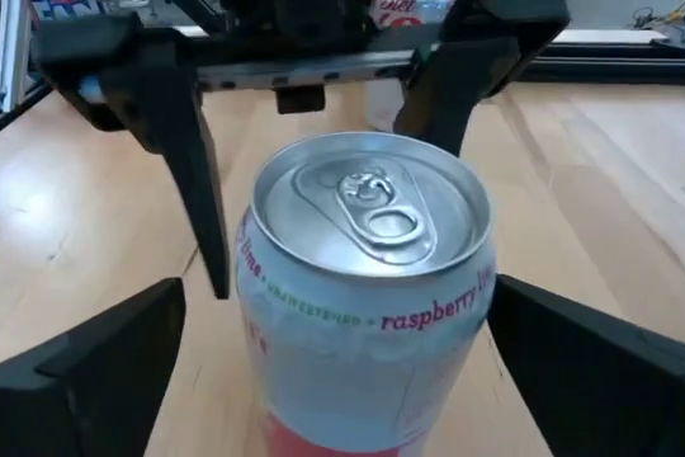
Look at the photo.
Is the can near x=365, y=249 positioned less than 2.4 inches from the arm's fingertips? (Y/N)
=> Y.
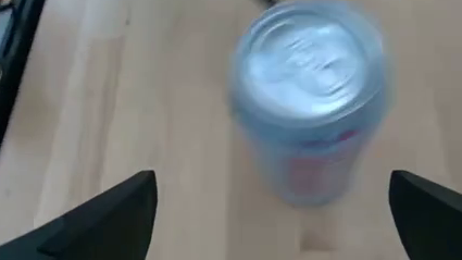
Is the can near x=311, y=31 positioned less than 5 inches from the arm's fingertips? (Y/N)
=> Y.
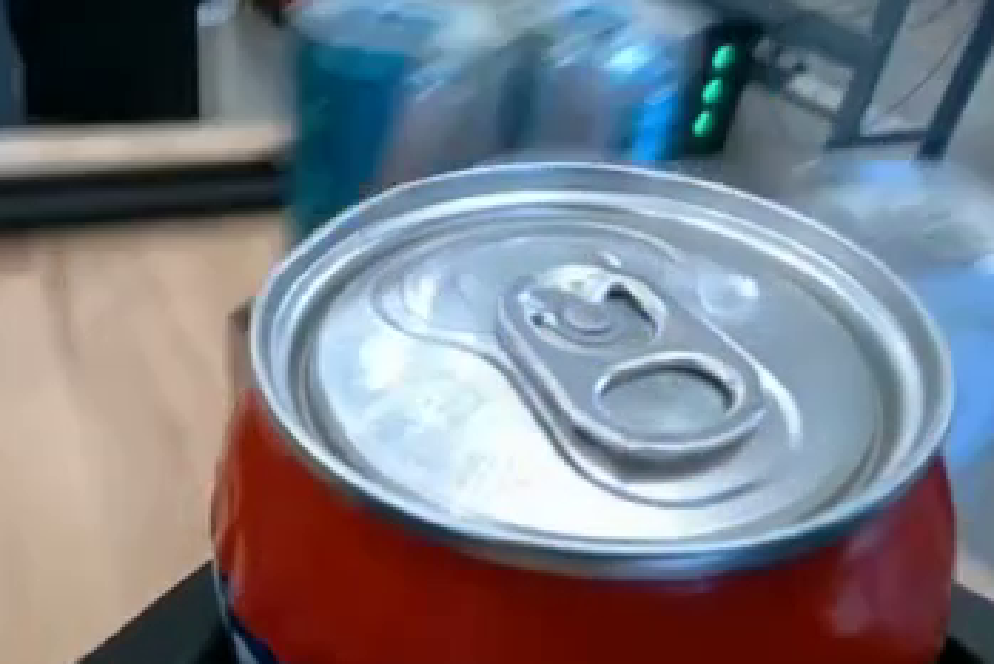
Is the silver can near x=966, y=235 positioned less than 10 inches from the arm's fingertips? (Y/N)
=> Y.
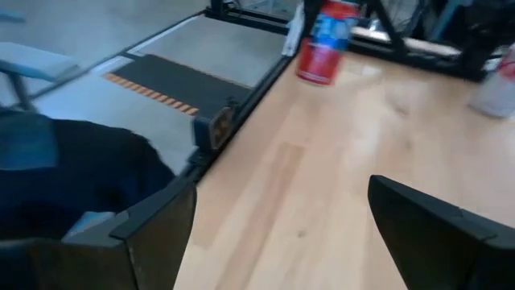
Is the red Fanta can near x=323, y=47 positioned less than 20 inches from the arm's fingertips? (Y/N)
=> Y.
